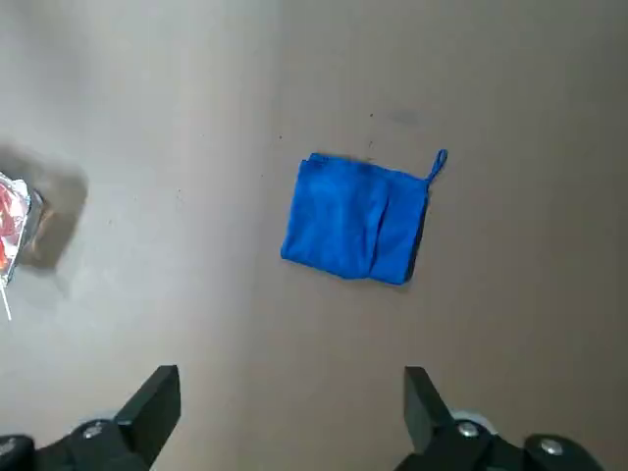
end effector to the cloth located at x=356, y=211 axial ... 34.4 centimetres
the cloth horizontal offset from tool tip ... right: 6.1 centimetres
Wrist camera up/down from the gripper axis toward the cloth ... up
